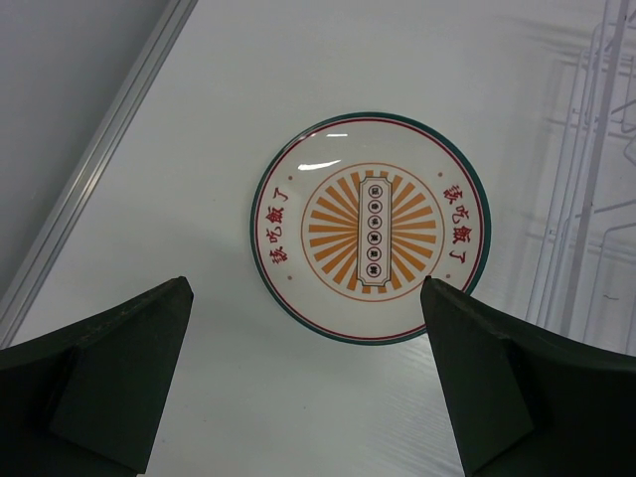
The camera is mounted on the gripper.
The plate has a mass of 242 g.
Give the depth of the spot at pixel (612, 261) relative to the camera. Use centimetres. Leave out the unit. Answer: 32.5
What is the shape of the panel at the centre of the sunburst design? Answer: The panel is a tall, narrow rectangle with notched corners.
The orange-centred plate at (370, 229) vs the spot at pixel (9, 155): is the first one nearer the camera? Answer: Yep.
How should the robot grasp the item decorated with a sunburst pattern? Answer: Gently, by its rim
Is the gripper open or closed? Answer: Open
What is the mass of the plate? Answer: 242 g
